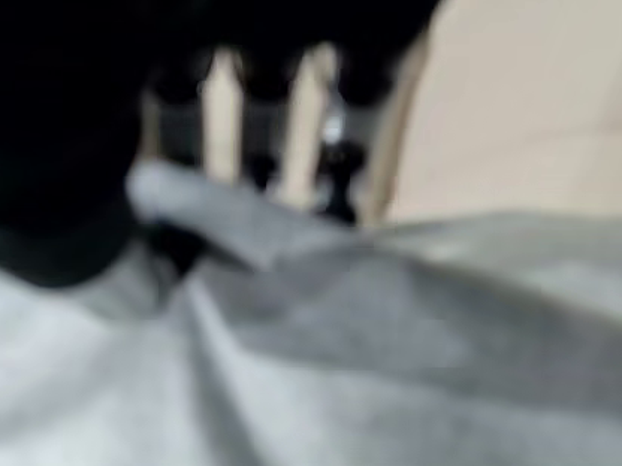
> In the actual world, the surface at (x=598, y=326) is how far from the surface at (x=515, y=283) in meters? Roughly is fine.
0.02
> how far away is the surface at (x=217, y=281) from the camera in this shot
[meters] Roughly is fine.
0.11
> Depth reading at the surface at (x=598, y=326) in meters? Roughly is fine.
0.11
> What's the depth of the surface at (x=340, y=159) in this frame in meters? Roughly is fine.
0.12
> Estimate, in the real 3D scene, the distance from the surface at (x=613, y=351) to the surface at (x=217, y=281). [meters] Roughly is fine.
0.08
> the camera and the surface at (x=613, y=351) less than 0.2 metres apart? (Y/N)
Y
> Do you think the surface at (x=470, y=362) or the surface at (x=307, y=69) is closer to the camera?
surface at (x=470, y=362)
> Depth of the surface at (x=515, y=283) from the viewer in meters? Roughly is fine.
0.11
